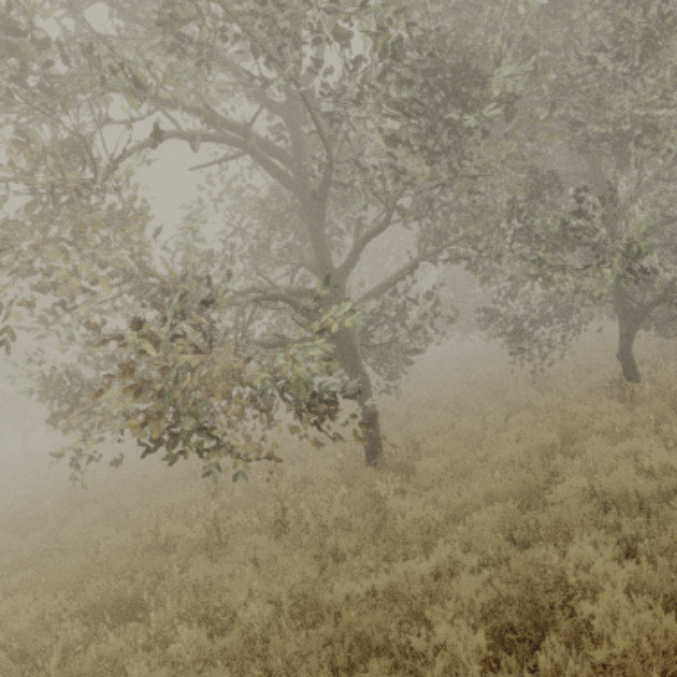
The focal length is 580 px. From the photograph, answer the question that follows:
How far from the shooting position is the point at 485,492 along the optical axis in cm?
820

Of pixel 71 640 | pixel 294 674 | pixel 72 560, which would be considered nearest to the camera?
pixel 294 674

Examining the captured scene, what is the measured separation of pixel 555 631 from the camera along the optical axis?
449 centimetres

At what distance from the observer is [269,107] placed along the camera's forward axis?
10.9 m

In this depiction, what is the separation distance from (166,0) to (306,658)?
22.2ft

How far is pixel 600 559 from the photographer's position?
4.63 metres

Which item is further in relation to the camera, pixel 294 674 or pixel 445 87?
pixel 445 87

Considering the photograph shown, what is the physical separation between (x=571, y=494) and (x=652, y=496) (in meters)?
0.96

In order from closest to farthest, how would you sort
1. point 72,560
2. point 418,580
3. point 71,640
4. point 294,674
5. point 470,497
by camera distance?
point 294,674 → point 418,580 → point 71,640 → point 470,497 → point 72,560

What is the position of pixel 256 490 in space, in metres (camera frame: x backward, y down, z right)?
(-11.79, 3.10, -1.59)

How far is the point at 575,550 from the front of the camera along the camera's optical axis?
15.8 ft

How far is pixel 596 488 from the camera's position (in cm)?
712

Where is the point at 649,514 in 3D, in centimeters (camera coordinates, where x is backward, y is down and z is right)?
(-637, 205, 364)

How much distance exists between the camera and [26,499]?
17.4 metres

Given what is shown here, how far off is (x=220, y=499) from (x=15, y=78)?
7243 millimetres

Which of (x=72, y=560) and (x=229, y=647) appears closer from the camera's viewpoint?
(x=229, y=647)

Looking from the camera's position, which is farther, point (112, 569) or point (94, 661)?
point (112, 569)

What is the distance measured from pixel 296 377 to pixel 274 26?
4.37m

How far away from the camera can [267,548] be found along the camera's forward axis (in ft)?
25.4

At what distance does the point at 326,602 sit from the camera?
18.8 ft

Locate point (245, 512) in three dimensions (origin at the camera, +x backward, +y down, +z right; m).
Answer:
(-10.53, 3.15, -1.61)

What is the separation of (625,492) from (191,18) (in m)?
7.75
